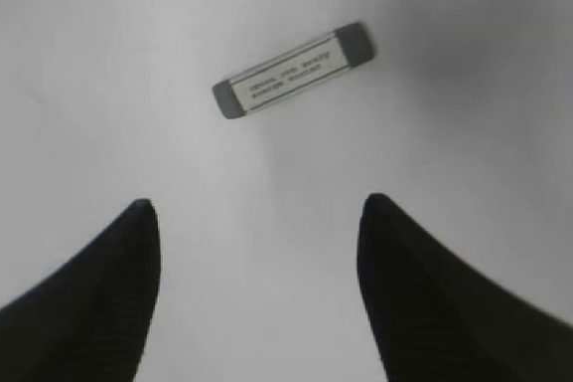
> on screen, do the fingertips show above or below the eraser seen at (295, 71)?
The fingertips appear below the eraser seen at (295, 71) in the image.
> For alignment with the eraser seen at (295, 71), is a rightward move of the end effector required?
yes
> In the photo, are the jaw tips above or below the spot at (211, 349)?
The jaw tips appear above the spot at (211, 349) in the photo.
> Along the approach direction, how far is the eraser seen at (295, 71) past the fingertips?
Close to 0.073m.
